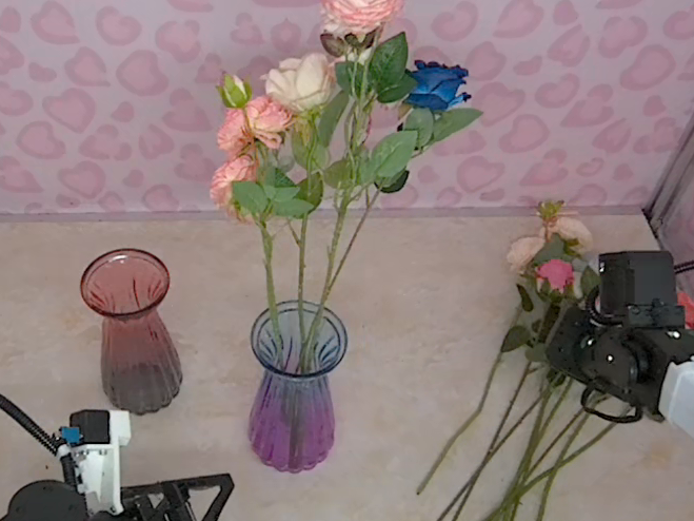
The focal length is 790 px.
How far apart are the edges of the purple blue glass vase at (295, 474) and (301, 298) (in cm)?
23.6
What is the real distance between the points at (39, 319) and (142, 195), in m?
0.26
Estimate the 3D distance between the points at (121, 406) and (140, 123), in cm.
41.1
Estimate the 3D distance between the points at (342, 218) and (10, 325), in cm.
55.0
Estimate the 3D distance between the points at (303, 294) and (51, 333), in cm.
42.7
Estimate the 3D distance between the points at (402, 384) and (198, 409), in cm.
27.2
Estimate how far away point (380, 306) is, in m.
1.12
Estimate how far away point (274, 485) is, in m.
0.95
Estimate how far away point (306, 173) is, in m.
0.80
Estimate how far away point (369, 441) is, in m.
0.98
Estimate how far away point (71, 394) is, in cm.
103.8
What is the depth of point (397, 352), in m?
1.07
